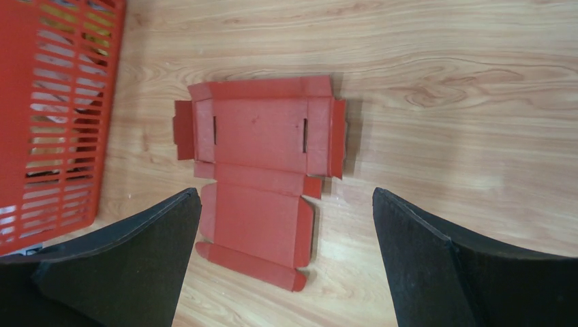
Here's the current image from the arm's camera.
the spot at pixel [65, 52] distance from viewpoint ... 386 mm
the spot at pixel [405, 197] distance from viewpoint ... 260 mm
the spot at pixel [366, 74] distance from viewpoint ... 272 mm
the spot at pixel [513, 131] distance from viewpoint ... 220 mm
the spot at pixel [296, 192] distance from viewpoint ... 312 mm
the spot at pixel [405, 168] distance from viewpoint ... 258 mm
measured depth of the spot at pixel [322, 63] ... 293 mm
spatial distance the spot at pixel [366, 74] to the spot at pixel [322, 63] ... 47 mm
